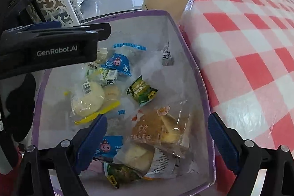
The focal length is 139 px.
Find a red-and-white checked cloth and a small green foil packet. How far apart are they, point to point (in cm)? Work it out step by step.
Red-and-white checked cloth: pixel (269, 55), depth ≈ 18.7 cm
Small green foil packet: pixel (143, 92), depth ≈ 27.5 cm
Difference in the image plane ≈ 24.2 cm
Depth difference = 27.5 − 18.7 = 8.8 cm
Straight-line distance = √(difference in the image plane² + depth difference²) = √(24.2² + 8.8²) = 25.8 cm
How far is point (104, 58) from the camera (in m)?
0.31
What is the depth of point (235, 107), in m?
0.14
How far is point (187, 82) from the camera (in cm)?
21.5
